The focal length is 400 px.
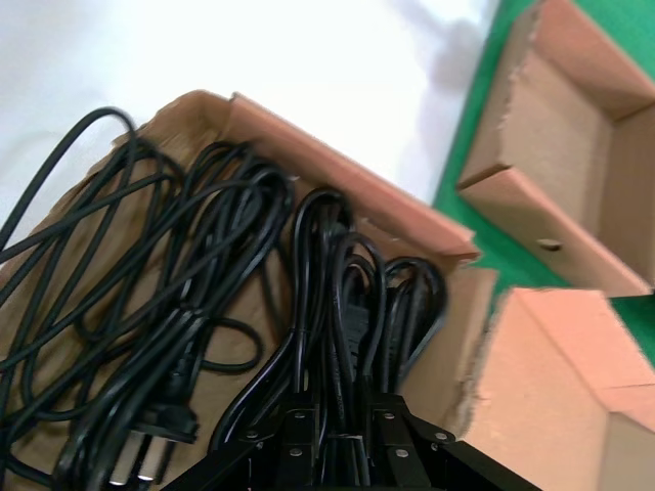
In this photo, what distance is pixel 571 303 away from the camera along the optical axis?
27.2cm

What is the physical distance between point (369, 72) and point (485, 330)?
0.772 feet

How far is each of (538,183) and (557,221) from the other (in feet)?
0.318

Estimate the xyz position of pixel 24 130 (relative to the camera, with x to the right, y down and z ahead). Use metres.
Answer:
(-0.176, -0.068, 0.229)

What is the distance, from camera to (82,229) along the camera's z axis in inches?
8.19

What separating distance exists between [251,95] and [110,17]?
10.4 cm

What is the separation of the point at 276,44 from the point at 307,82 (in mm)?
39

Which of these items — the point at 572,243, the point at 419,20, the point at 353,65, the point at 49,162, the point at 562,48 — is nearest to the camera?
the point at 49,162

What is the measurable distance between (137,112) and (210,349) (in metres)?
0.160

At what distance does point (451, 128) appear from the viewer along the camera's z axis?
368 millimetres

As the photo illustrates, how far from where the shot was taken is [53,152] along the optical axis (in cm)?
19.0

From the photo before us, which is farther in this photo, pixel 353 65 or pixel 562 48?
pixel 562 48

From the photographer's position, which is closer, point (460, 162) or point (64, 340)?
point (64, 340)

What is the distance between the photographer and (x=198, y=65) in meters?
0.285

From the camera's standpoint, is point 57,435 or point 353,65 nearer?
point 57,435

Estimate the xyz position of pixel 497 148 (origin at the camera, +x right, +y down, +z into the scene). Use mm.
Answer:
(125, -73, 296)

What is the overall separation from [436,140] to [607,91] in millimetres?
247

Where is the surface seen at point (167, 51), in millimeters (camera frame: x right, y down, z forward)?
(-114, -137, 278)

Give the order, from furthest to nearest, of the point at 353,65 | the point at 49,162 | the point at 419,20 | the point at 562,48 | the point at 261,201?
the point at 562,48 → the point at 419,20 → the point at 353,65 → the point at 261,201 → the point at 49,162

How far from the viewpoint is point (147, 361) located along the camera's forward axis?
0.617ft

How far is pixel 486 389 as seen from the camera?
25.0cm

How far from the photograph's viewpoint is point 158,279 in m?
0.234

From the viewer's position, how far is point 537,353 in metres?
0.286
